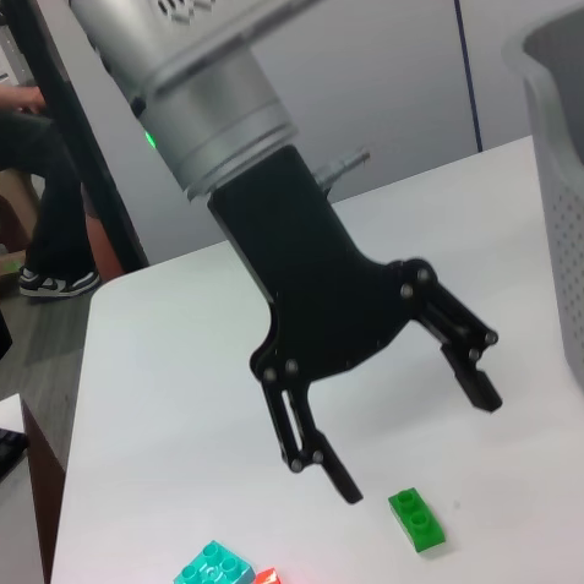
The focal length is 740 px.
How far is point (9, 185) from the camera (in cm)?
232.6
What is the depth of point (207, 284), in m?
0.66
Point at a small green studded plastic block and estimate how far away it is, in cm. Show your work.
Position in the image: (420, 517)
Opposite edges: (399, 491), (433, 546)
Apparent span = sqrt((433 - 399)**2 + (546 - 491)**2) = 65 px
Real span ~ 3.1 cm
Distance = focal length * real span / apparent span = 740 * 3.1 / 65 = 35.3 cm
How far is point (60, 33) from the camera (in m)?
0.71
